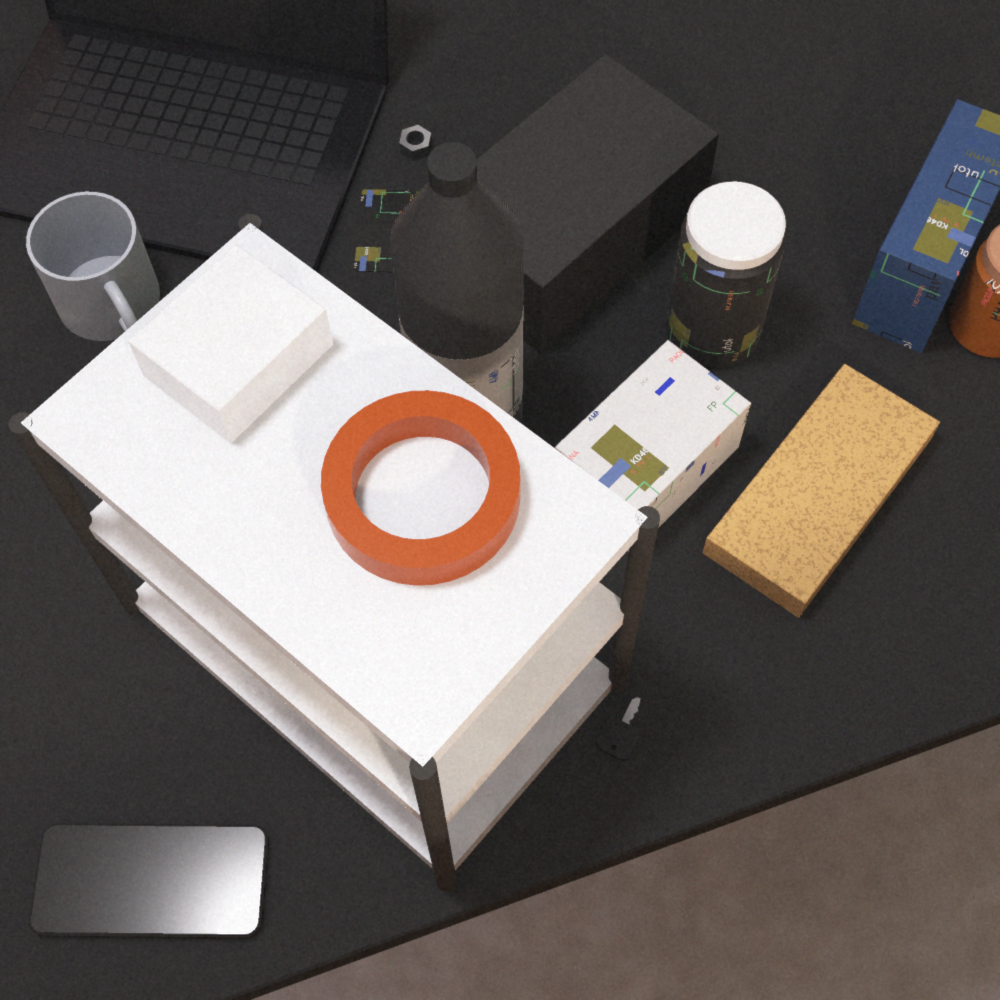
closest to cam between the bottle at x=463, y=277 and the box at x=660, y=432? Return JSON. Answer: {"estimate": "bottle"}
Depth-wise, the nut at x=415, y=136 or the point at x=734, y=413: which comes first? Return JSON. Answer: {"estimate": "point at x=734, y=413"}
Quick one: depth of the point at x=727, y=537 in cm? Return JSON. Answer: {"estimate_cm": 108.1}
